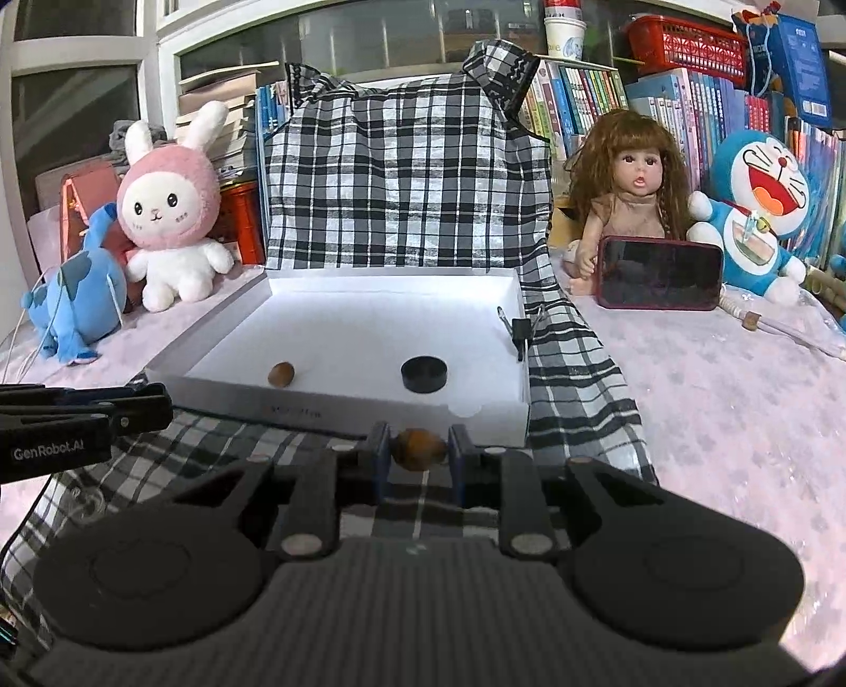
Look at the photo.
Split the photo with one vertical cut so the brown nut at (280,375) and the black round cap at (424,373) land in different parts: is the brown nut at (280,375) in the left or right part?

left

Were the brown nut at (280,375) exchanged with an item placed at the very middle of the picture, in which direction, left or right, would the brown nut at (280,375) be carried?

right

